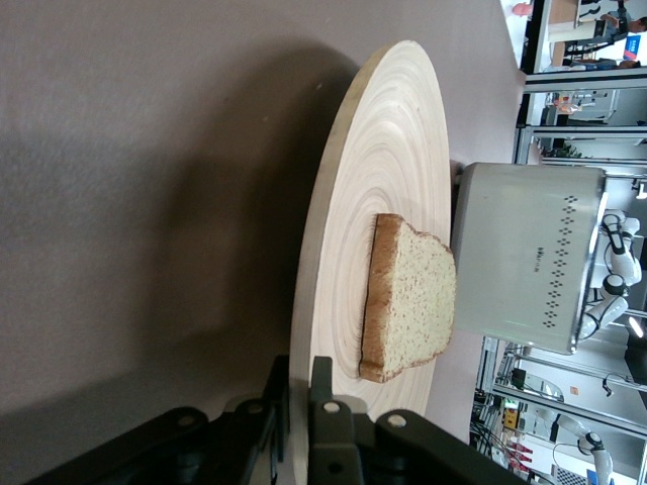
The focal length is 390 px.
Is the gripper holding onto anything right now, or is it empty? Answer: The black gripper is closed on the edge of the round wooden board.
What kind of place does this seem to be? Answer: It looks like a robotics lab or workshop, with white robot arms and metal frames in the background.
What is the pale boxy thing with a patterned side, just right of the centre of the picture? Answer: A cream-coloured toaster
I'm trying to tell which is farther from the camera, point 104,76 or the plate at 389,152. Answer: The plate at 389,152.
